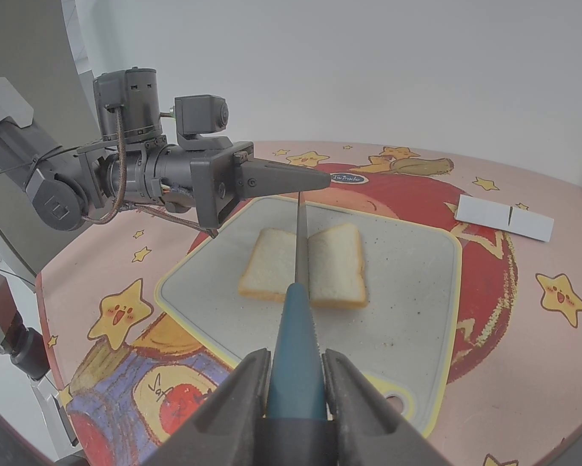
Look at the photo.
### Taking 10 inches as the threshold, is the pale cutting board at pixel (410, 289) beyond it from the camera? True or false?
false

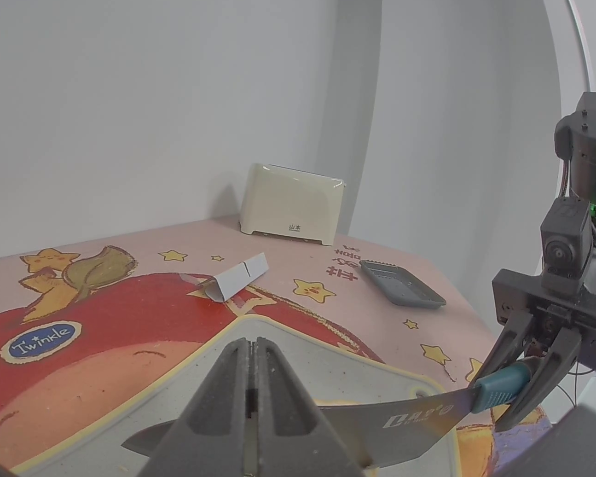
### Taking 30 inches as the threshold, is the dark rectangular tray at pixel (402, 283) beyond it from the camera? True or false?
false

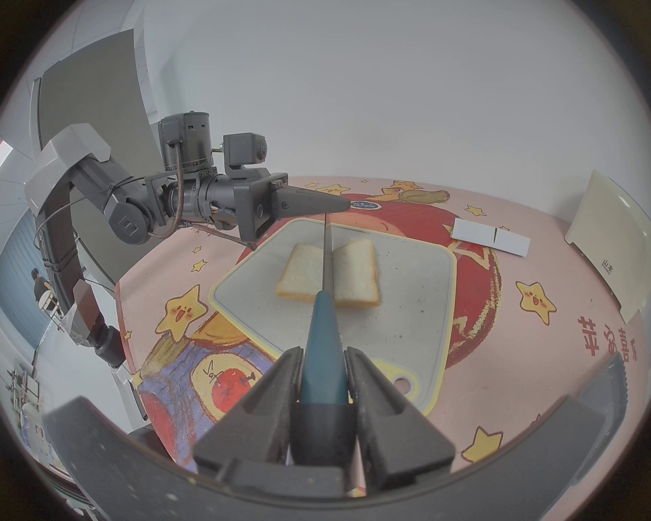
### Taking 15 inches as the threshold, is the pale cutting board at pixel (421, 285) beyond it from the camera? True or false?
false

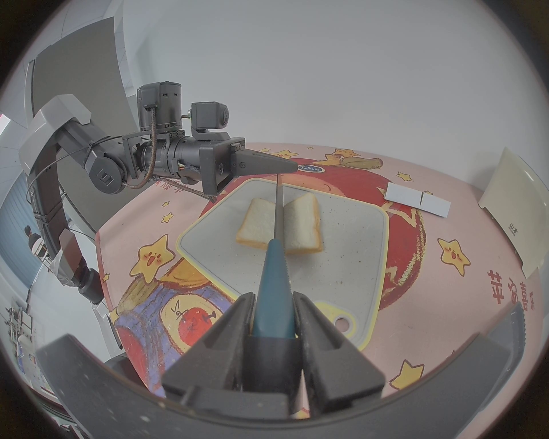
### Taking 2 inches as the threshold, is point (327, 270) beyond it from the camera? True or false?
true

